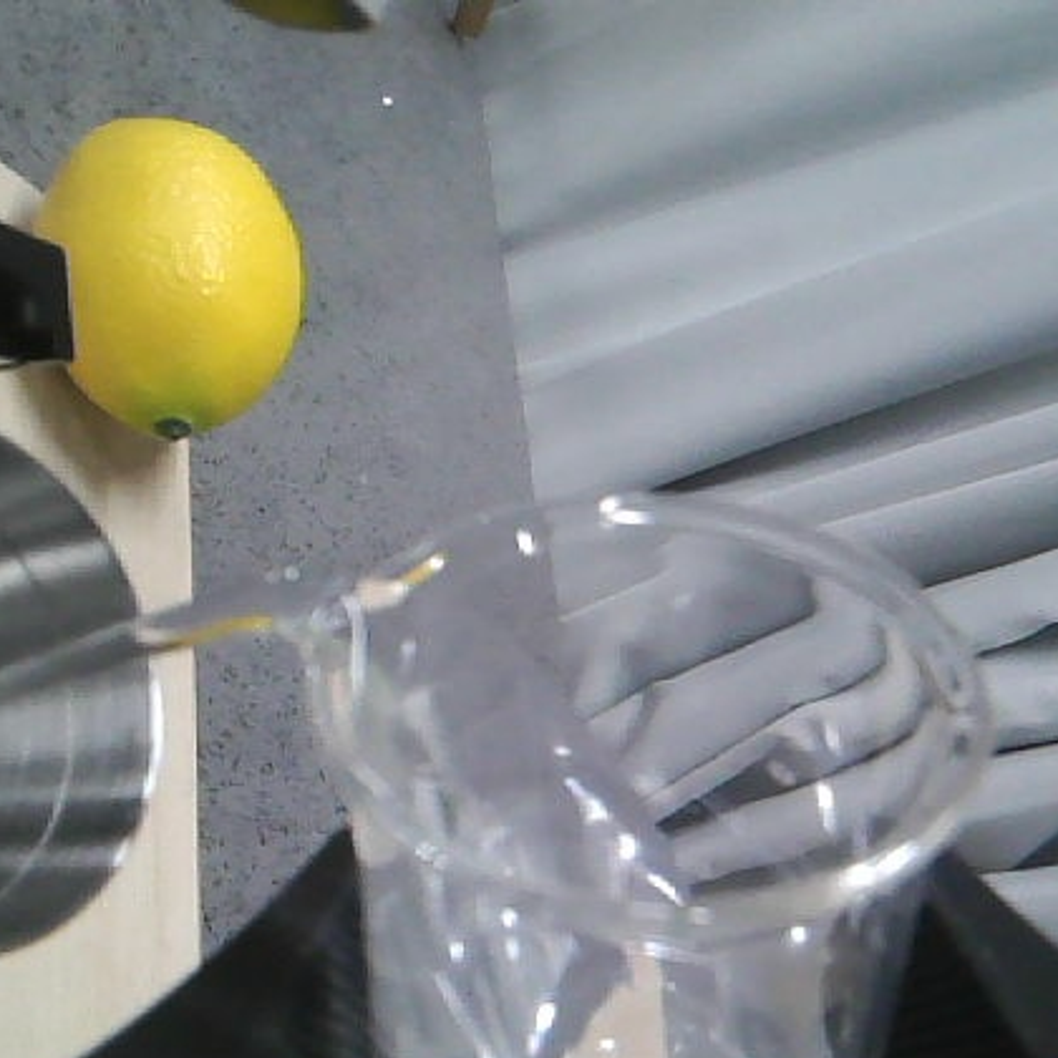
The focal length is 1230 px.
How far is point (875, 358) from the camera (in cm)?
66.6
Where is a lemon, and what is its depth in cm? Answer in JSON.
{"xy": [177, 238], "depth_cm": 29.4}
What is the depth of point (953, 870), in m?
0.105
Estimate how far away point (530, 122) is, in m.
0.804
